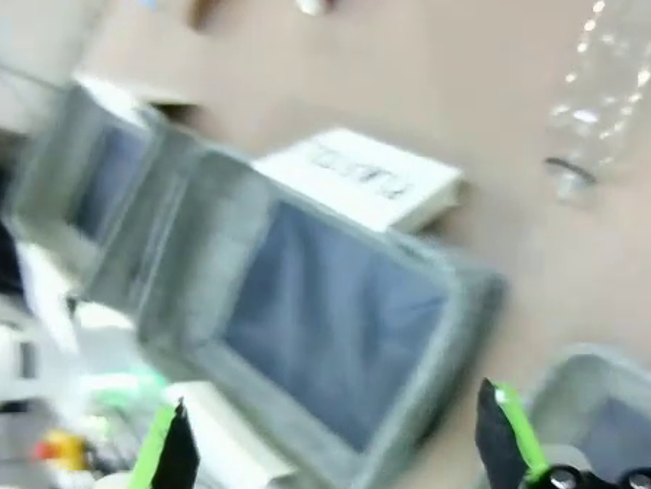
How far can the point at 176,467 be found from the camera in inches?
4.76

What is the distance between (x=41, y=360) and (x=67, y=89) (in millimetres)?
382

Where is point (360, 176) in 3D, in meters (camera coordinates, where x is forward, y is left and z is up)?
(0.394, -0.026, 0.051)

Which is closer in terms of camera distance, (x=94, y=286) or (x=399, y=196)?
(x=399, y=196)

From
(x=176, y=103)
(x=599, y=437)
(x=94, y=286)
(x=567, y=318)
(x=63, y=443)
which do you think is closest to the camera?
(x=599, y=437)

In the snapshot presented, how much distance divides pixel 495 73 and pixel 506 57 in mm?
19

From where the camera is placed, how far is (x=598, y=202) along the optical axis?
369 millimetres

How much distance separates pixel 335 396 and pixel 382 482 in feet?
0.367

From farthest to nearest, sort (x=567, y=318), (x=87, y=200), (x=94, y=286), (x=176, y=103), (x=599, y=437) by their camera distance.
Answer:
1. (x=87, y=200)
2. (x=176, y=103)
3. (x=94, y=286)
4. (x=567, y=318)
5. (x=599, y=437)

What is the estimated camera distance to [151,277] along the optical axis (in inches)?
19.31

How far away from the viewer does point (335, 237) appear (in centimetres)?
47.6

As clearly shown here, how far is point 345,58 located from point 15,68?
2331 mm

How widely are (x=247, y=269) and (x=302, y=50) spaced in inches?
9.48

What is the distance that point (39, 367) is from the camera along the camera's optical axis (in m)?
0.650

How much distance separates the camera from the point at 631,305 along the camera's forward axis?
343 mm

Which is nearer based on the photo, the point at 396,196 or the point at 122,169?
the point at 396,196

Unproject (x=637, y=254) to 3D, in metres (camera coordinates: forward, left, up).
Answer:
(0.347, -0.232, -0.004)

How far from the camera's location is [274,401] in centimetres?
48.0

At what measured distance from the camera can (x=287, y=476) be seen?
1.298 feet

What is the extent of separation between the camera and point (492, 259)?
1.336ft

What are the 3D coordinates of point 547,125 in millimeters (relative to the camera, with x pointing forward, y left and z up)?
(399, -180, 99)

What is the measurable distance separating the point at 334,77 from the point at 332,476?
0.377 m
